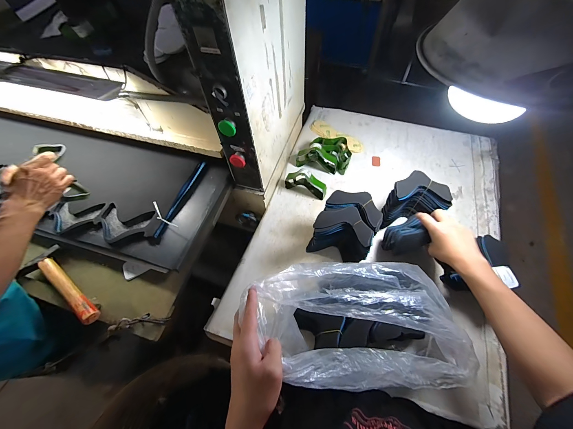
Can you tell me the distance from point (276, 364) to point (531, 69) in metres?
0.470

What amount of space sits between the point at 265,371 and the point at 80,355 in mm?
635

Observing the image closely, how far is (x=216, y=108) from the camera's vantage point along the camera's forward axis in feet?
1.729

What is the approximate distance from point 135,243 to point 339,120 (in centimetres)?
91.9

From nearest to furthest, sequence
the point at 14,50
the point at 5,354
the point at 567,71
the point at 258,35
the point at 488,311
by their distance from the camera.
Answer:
1. the point at 567,71
2. the point at 488,311
3. the point at 258,35
4. the point at 5,354
5. the point at 14,50

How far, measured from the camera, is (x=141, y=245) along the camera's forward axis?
0.618 metres

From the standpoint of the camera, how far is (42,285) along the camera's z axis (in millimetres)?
618

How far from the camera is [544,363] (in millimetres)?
349

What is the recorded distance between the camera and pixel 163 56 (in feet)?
1.795

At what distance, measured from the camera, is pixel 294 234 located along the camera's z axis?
782mm

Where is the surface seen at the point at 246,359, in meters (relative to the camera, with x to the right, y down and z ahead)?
(-0.050, 0.183, 0.303)

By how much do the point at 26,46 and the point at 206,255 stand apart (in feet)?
2.957

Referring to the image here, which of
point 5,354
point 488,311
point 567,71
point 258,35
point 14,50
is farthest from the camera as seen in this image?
point 14,50

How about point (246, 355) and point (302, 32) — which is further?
point (302, 32)

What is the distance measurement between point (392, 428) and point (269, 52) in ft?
2.372

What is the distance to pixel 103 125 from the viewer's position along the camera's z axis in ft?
2.443

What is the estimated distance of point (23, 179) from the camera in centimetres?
50.4

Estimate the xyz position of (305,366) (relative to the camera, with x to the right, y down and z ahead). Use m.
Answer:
(0.027, 0.218, 0.345)

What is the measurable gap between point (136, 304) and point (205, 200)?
309 millimetres

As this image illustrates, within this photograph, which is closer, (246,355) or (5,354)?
(246,355)

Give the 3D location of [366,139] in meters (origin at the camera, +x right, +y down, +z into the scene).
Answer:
(0.328, -0.306, 0.986)

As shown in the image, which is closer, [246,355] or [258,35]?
[246,355]

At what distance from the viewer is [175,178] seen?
0.731 meters
